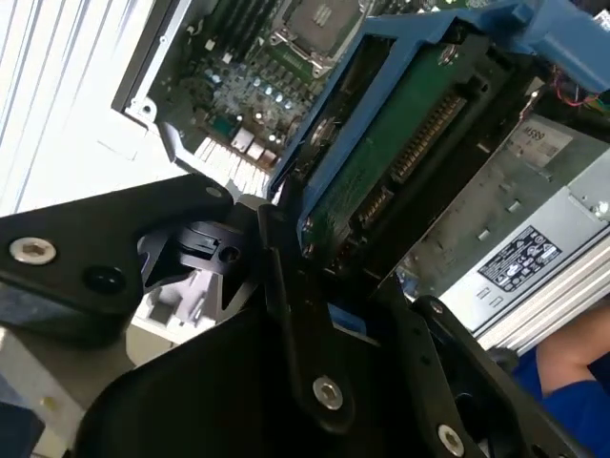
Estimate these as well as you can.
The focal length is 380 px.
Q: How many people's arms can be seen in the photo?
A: There is one arm in view.
Q: Could you figure out which of the spot at column 69, row 184 and the spot at column 445, row 49 is farther away? Tell me briefly.
A: Looks like the spot at column 69, row 184.
Q: From the camera, how far is the spot at column 596, row 179? Tell me briefly.
A: Approximately 32.2 cm.
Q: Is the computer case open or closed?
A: open
Q: Quick one: depth of the spot at column 401, row 143? Tell me briefly.
A: Somewhere near 10.0 cm.
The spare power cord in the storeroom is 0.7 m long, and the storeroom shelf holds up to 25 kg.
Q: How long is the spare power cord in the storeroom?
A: 0.7 m
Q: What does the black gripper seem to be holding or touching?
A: a blue plastic frame
